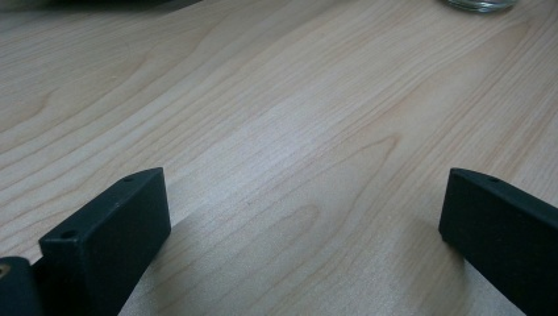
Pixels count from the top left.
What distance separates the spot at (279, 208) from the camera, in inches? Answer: ~3.1 inches
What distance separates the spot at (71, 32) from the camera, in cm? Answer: ~13.3 centimeters
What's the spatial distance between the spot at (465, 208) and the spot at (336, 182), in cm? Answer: ~3.3 centimeters
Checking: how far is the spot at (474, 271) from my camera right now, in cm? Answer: ~6.9 centimeters
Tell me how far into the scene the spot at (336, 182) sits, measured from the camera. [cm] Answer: ~8.5 centimeters
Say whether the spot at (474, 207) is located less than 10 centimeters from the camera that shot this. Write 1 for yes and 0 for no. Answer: 1
